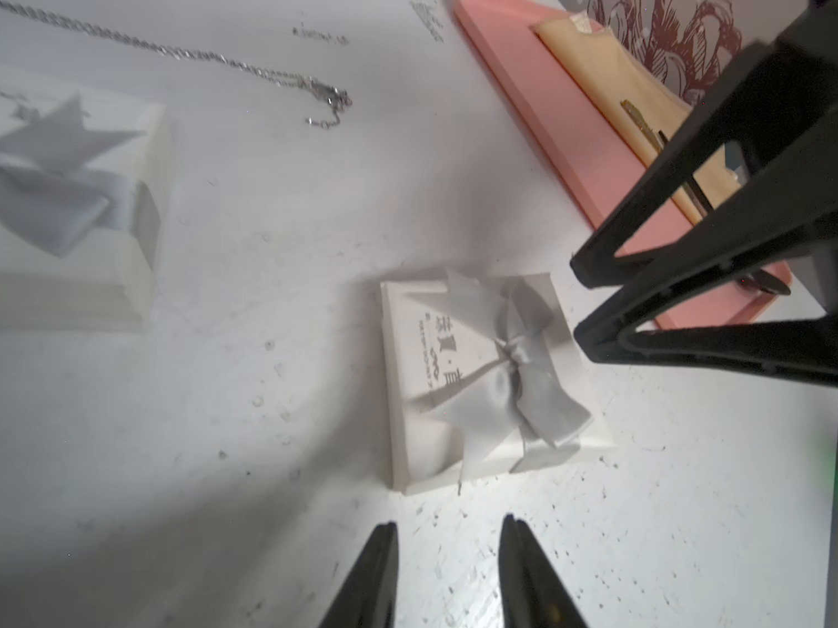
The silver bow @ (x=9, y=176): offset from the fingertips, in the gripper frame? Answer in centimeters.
Left: 11.8 centimeters / up: 7.6 centimeters / forward: 4.4 centimeters.
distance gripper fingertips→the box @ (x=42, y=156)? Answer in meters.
0.152 meters.
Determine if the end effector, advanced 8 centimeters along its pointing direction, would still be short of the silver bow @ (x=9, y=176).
No.
